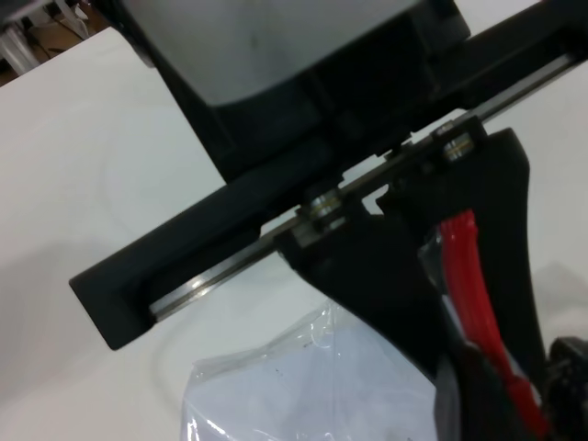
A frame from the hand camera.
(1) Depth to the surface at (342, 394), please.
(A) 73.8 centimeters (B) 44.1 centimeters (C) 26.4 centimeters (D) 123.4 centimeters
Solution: (C)
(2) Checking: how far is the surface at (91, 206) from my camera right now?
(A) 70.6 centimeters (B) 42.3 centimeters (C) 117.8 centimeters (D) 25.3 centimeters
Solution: (B)
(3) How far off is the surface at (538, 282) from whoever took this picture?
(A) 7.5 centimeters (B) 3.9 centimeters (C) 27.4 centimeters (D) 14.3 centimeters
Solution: (C)
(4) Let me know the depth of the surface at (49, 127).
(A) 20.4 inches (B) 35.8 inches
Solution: (A)
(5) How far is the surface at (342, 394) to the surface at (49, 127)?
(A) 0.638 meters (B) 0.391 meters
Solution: (B)
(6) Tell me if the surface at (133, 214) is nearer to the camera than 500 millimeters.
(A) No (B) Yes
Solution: (B)
